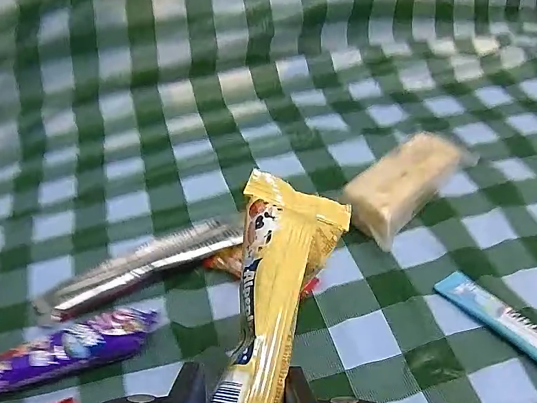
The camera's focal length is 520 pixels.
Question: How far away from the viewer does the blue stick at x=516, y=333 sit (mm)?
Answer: I'd estimate 250 millimeters.

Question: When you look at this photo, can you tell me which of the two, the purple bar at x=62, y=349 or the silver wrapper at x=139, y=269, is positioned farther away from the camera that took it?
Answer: The silver wrapper is further away.

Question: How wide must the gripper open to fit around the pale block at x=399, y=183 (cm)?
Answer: I'd say 4 centimeters.

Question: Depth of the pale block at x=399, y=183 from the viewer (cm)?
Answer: About 33 centimeters.

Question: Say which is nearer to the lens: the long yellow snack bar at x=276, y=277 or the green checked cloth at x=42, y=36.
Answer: The long yellow snack bar is nearer.

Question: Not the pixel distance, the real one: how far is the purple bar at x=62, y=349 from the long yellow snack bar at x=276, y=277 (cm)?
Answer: Somewhere around 17 centimeters.

